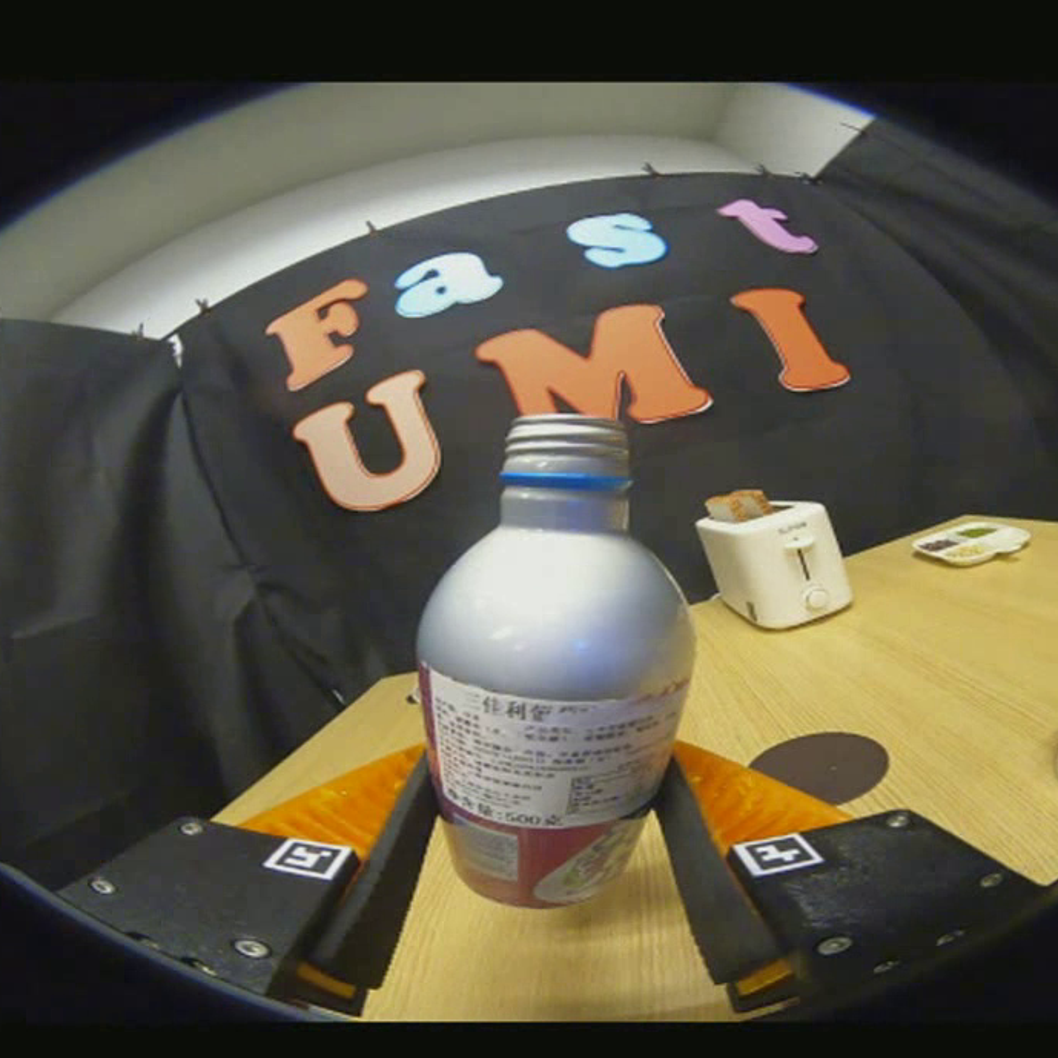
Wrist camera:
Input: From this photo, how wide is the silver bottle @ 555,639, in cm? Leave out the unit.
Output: 5.9
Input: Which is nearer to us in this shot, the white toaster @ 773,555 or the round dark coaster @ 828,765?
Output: round dark coaster
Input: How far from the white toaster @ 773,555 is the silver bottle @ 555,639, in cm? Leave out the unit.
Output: 50.4
